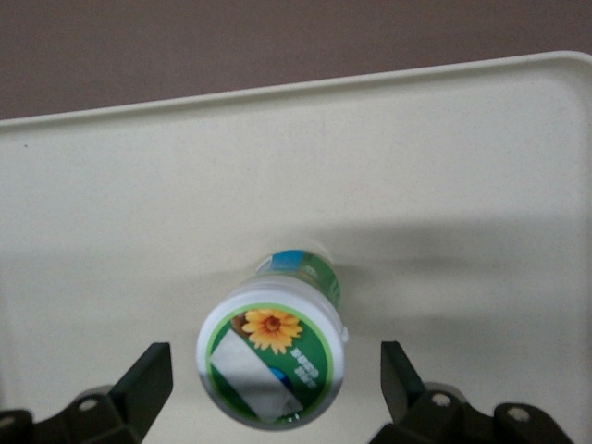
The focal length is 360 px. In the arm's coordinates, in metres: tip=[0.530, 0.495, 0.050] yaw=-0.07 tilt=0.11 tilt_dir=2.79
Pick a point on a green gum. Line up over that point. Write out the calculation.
Green gum: at (275, 359)
Going straight down, the gripper lands at: (277, 344)
Offset right in the image ≈ 0.004 m
Offset up in the image ≈ 0.006 m (measured in the arm's xy plane; from this camera angle, the point appears below the landing spot)
Image right, in the arm's axes = (cos(yaw), sin(yaw)) = (cos(-0.07), sin(-0.07)) = (0.998, -0.070)
Image up, in the arm's axes = (-sin(yaw), cos(yaw)) = (0.070, 0.998)
Move = offset right * image right + offset up * image up = 0.004 * (0.998, -0.070) + 0.006 * (0.070, 0.998) = (0.004, 0.006) m
Goal = tip + move = (0.530, 0.495) + (0.004, 0.006) = (0.534, 0.501) m
Length of the move = sqrt(0.004^2 + 0.006^2) = 0.007 m
Lined up to begin with (within 0.02 m)? 0.007 < 0.02, so yes
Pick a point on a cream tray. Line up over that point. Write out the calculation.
Cream tray: at (463, 185)
Going straight down, the gripper lands at: (277, 344)
Offset right in the image ≈ 0.094 m
Offset up in the image ≈ 0.068 m
Image right, in the arm's axes = (cos(yaw), sin(yaw)) = (cos(-0.07), sin(-0.07)) = (0.998, -0.070)
Image up, in the arm's axes = (-sin(yaw), cos(yaw)) = (0.070, 0.998)
Move = offset right * image right + offset up * image up = 0.094 * (0.998, -0.070) + 0.068 * (0.070, 0.998) = (0.099, 0.061) m
Goal = tip + move = (0.530, 0.495) + (0.099, 0.061) = (0.629, 0.556) m
Length of the move = sqrt(0.099^2 + 0.061^2) = 0.116 m
Lined up to begin with (within 0.02 m)? 0.116 >= 0.02, so no
